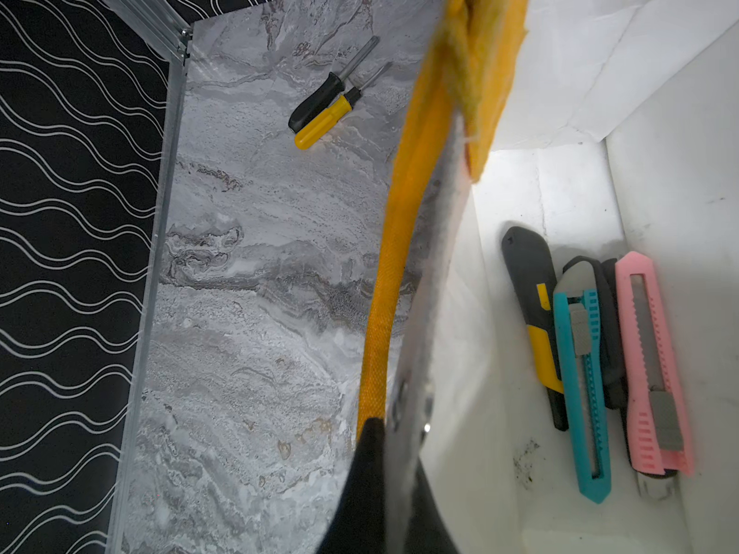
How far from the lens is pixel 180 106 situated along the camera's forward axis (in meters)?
0.449

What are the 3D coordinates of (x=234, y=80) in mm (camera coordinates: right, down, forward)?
(-178, -246, 417)

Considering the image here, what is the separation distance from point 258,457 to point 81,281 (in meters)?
0.273

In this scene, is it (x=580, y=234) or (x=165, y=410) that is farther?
(x=165, y=410)

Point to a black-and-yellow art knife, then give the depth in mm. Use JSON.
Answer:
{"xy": [527, 269], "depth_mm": 247}

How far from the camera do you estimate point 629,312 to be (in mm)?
219

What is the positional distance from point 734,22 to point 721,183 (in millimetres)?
75

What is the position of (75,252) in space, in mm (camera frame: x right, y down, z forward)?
(-328, -26, 371)

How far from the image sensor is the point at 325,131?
354mm

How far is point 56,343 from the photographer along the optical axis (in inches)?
13.80

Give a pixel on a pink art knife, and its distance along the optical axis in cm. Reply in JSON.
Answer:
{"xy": [651, 336], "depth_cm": 21.3}

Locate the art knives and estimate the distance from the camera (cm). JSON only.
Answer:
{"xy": [608, 336], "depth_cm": 22.1}

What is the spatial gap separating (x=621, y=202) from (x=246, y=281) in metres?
0.371

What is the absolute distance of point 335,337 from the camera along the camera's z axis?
0.314 m

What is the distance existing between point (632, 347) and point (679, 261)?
0.064m

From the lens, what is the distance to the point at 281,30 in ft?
1.339

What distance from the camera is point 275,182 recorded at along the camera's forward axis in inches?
14.50

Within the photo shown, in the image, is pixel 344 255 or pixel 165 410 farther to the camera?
pixel 165 410

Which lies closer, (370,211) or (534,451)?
(534,451)

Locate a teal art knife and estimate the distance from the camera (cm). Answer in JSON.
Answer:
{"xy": [581, 382], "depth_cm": 21.7}

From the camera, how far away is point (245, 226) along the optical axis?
0.370 metres
